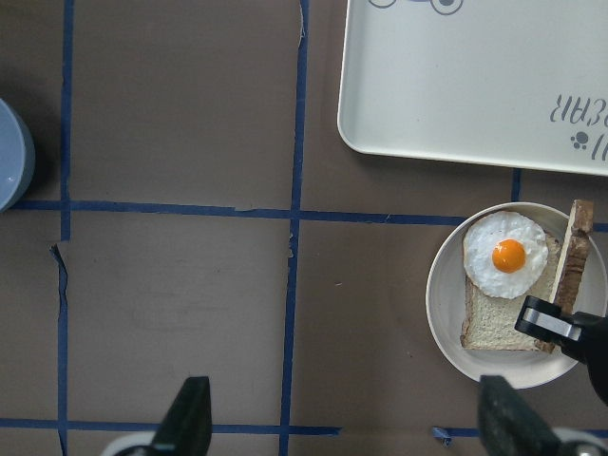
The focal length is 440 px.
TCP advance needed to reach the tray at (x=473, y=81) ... 334 mm.
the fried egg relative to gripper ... Right 189 mm, then up 9 mm, then forward 294 mm.
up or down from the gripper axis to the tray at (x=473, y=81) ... Up.
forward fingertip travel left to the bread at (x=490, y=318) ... 304 mm.
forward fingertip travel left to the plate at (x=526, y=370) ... 306 mm.
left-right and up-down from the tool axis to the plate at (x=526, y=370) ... Right 224 mm, then down 130 mm.
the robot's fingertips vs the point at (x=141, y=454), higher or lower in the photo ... Higher.
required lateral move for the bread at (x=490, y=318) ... Right.
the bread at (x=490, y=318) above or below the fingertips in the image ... Above.
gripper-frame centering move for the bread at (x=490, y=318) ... Right 181 mm, then down 72 mm.
